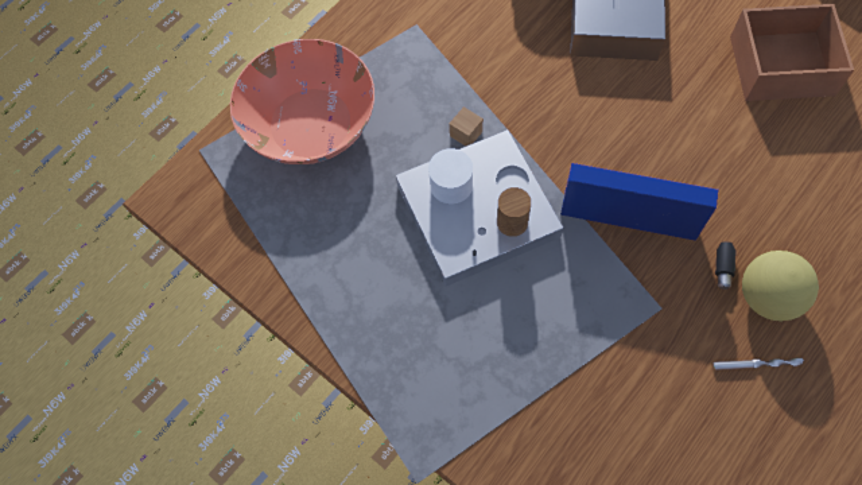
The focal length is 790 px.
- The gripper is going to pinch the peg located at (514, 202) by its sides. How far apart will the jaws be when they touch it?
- 3.2cm
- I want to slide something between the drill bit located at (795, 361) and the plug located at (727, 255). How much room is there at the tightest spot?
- 7.2cm
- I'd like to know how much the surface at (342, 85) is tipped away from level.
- 48 degrees
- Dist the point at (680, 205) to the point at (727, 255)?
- 8.1cm
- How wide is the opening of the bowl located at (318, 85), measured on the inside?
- 15.2cm
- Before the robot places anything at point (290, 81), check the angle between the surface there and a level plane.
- 48 degrees
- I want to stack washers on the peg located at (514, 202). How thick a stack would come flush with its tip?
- 4.5cm
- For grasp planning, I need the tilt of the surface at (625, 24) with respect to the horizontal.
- 0 degrees
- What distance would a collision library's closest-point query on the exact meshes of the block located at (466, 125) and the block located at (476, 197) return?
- 0.9cm
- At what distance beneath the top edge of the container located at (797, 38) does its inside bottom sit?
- 4.4cm
